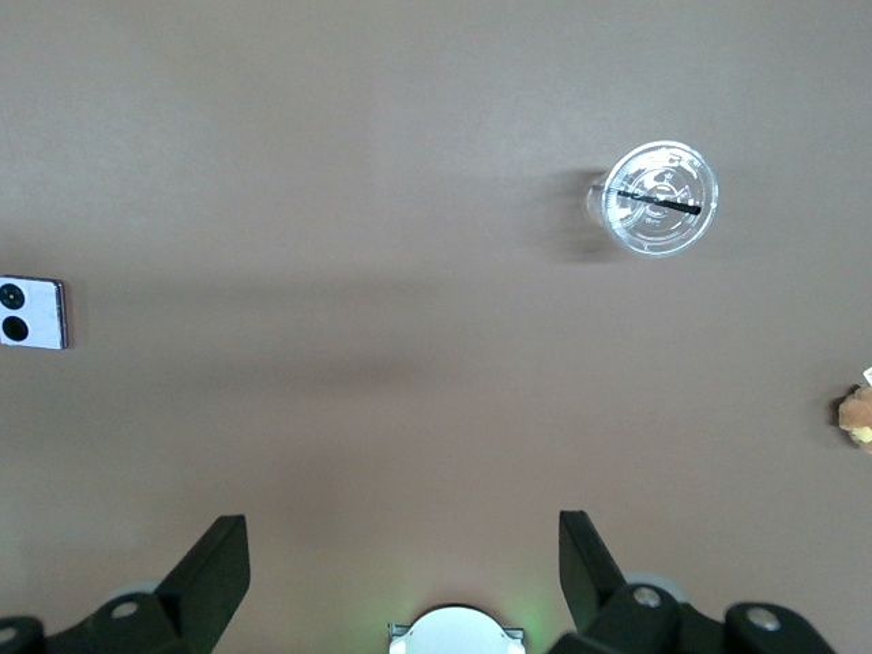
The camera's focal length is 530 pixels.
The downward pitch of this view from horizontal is 77 deg.
